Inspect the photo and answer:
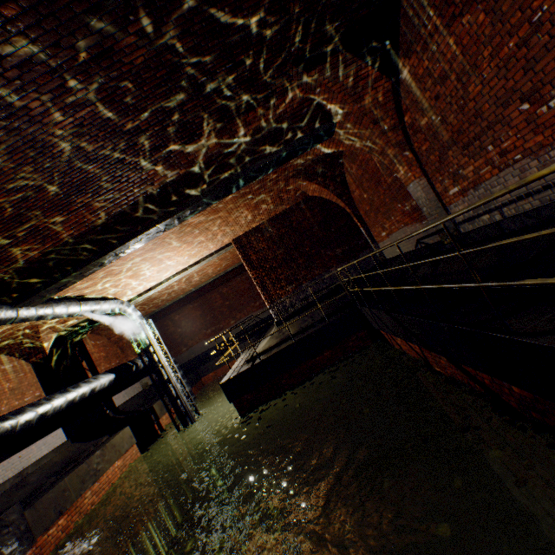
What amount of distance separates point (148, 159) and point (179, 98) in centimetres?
129

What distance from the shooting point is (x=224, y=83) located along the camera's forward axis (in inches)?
171

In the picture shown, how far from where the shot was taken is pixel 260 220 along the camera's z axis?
36.6 ft

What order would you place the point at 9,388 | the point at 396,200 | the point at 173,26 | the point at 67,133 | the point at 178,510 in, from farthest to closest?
the point at 178,510, the point at 9,388, the point at 396,200, the point at 67,133, the point at 173,26

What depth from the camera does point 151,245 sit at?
332 inches

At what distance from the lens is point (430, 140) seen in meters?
5.57

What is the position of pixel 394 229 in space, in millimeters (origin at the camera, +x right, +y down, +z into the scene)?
(3783, -1561, 9000)

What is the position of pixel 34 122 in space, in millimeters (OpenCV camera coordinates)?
(-2917, -1856, 3328)

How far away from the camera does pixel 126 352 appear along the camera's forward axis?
16391 mm

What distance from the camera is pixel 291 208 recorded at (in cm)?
1134

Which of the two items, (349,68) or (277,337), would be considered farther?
(277,337)

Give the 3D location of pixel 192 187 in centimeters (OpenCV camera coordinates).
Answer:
(-188, -200, 617)

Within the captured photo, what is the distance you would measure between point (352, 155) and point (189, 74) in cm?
639

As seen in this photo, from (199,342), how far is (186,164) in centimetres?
1777

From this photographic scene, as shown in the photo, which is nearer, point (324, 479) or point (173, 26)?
point (173, 26)

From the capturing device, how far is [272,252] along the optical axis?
11.3 metres

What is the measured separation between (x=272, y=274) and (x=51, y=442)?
10239 millimetres

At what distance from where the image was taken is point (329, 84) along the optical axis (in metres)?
5.31

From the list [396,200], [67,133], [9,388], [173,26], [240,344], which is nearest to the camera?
[173,26]

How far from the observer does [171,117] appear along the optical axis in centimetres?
441

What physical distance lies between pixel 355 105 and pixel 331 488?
10277 mm

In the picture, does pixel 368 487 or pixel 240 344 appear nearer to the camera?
pixel 368 487

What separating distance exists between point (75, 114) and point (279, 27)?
119 inches
